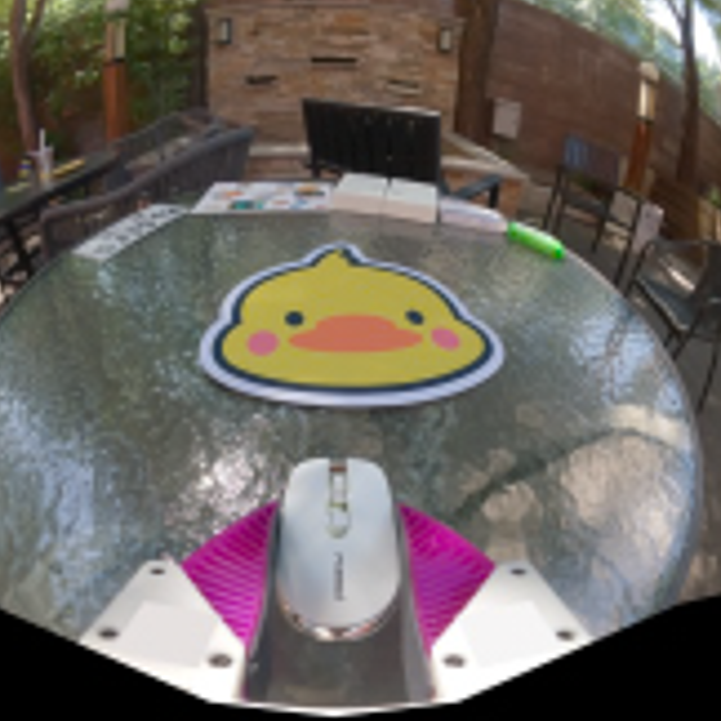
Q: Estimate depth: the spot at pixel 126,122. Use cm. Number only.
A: 252.5
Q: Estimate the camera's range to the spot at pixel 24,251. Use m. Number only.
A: 0.846
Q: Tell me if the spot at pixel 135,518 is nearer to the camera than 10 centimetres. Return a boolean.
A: false
